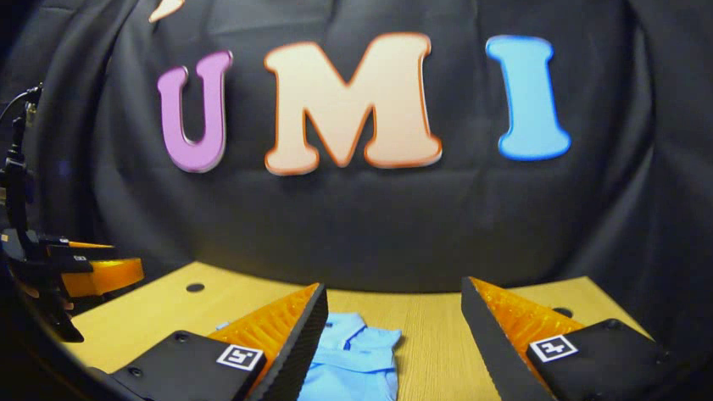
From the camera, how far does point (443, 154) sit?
49.8 centimetres

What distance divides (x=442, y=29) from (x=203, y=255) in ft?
2.904

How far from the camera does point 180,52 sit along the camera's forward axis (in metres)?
0.487

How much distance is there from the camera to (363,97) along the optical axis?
0.499m

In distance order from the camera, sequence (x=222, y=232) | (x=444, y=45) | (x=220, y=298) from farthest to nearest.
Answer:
(x=222, y=232) → (x=220, y=298) → (x=444, y=45)

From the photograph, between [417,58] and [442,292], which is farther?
[442,292]

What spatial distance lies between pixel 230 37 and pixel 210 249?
61.5cm

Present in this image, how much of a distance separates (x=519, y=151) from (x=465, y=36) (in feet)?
0.999

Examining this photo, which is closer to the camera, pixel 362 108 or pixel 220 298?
pixel 362 108

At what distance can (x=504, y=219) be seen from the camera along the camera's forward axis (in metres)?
0.499

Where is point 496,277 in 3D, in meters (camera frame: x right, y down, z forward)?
(0.307, 0.209, 0.537)

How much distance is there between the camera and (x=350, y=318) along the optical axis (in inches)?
19.09

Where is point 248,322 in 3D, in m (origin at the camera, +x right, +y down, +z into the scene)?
(-0.045, 0.057, 0.095)

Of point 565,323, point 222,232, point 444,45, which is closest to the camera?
point 565,323

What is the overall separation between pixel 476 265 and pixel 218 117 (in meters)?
0.683

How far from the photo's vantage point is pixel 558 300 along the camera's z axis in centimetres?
41.5

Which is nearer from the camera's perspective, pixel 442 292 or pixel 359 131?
pixel 359 131

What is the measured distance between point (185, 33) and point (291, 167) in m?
0.520

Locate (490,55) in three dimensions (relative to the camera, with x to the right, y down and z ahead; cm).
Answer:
(27.6, -34.1, 44.2)

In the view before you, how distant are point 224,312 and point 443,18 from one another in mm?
885

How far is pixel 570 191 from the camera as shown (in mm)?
457

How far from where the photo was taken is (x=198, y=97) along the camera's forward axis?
0.518m

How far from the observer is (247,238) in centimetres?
64.7
